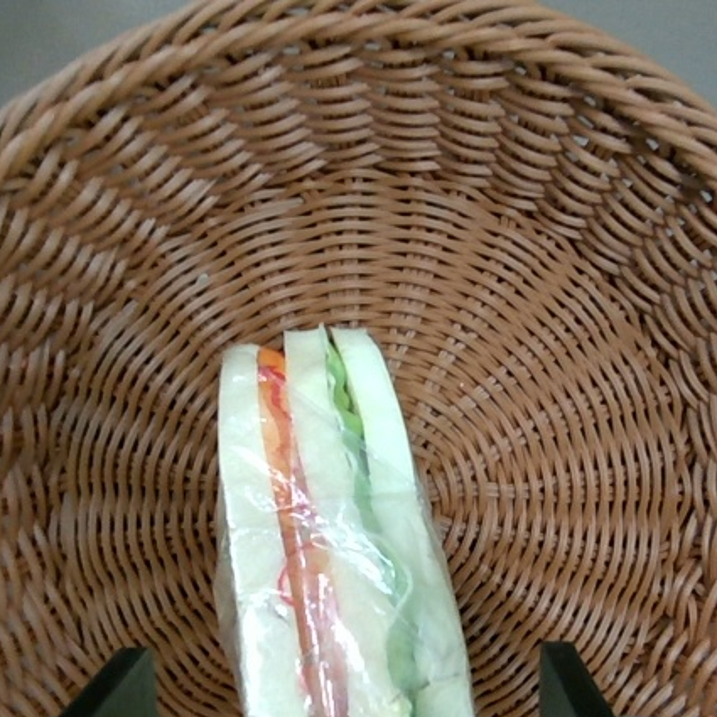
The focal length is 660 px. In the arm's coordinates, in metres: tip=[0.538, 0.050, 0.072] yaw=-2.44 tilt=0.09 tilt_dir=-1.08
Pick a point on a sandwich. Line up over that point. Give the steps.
Sandwich: at (336, 594)
Going straight down, the gripper lands at: (342, 624)
Error right in the image: about 0.000 m
Error up in the image: about 0.013 m
Image right, in the arm's axes = (cos(yaw), sin(yaw)) = (cos(-2.44), sin(-2.44)) = (-0.764, -0.645)
Image up, in the arm's axes = (-sin(yaw), cos(yaw)) = (0.645, -0.764)
Move = error right * image right + error up * image up = 0.000 * (-0.764, -0.645) + 0.013 * (0.645, -0.764) = (0.008, -0.010) m
Goal = tip + move = (0.538, 0.050) + (0.008, -0.010) = (0.546, 0.040) m
Length of the move = sqrt(0.008^2 + (-0.010)^2) = 0.013 m
Already lined up (within 0.02 m)? 0.013 < 0.02, so yes
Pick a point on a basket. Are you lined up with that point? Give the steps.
Basket: at (609, 316)
Going straight down, the gripper lands at: (342, 624)
Error right in the image: about 0.089 m
Error up in the image: about 0.081 m
Image right, in the arm's axes = (cos(yaw), sin(yaw)) = (cos(-2.44), sin(-2.44)) = (-0.764, -0.645)
Image up, in the arm's axes = (-sin(yaw), cos(yaw)) = (0.645, -0.764)
Move = error right * image right + error up * image up = 0.089 * (-0.764, -0.645) + 0.081 * (0.645, -0.764) = (-0.016, -0.119) m
Goal = tip + move = (0.538, 0.050) + (-0.016, -0.119) = (0.522, -0.069) m
Length of the move = sqrt((-0.016)^2 + (-0.119)^2) = 0.120 m
Lined up (within 0.02 m)? 0.120 >= 0.02, so no
